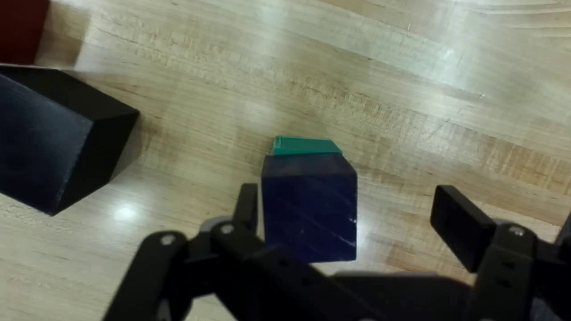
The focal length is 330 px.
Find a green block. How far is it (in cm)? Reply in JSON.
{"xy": [308, 146], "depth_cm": 23.1}
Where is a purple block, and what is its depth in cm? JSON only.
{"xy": [310, 214], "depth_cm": 16.4}
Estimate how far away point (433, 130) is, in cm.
25.7
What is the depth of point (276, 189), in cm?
16.2
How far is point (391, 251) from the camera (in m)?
0.281
